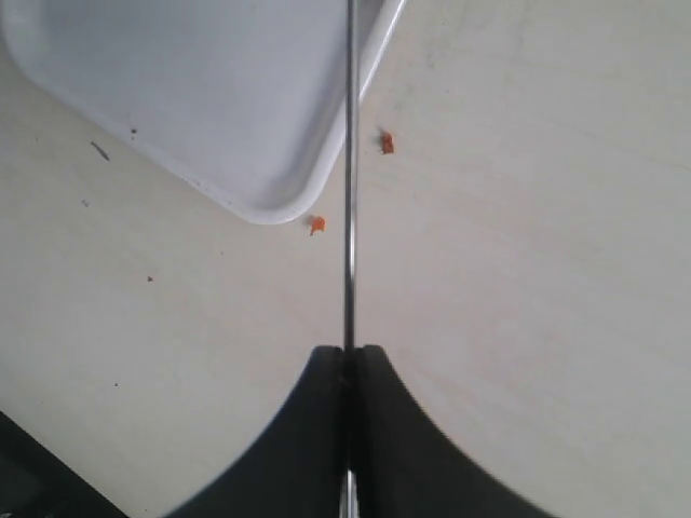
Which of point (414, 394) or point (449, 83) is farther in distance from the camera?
point (414, 394)

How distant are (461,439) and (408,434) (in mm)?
159

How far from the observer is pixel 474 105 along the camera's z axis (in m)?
0.191

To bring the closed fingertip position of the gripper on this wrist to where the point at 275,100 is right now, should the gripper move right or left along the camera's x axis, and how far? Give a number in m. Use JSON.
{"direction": "left", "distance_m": 0.030}

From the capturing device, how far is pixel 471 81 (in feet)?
0.622

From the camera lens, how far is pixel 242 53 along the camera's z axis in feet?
0.731

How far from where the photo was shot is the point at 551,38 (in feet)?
0.577

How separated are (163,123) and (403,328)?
0.472 ft

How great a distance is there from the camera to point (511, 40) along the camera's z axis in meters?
0.181

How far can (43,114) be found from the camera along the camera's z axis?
28.3 cm

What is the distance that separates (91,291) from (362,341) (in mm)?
164

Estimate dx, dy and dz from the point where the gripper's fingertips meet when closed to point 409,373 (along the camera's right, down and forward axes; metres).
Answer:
(0.027, 0.025, 0.108)

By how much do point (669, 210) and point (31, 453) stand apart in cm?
39.0

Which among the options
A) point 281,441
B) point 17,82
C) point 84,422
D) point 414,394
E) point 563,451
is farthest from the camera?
point 84,422

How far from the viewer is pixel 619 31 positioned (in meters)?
0.168

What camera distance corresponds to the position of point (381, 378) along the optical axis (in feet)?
0.325

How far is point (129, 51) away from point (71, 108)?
52 millimetres

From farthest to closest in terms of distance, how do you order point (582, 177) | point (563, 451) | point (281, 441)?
point (563, 451), point (582, 177), point (281, 441)

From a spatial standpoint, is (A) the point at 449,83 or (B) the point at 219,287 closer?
(A) the point at 449,83

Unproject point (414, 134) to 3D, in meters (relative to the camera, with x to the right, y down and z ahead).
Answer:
(0.027, -0.039, 0.202)

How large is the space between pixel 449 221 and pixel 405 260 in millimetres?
25

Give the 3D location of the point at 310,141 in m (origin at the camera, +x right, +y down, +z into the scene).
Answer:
(-0.014, -0.039, 0.219)

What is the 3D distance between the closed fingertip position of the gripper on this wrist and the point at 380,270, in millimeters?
105

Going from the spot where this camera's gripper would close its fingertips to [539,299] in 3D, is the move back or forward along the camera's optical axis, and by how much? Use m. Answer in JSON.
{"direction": "forward", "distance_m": 0.078}

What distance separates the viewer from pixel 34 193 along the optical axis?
0.301 m

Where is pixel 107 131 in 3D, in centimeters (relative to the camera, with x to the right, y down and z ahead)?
(-11.4, -5.2, 26.0)

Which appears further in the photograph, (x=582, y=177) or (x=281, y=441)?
(x=582, y=177)
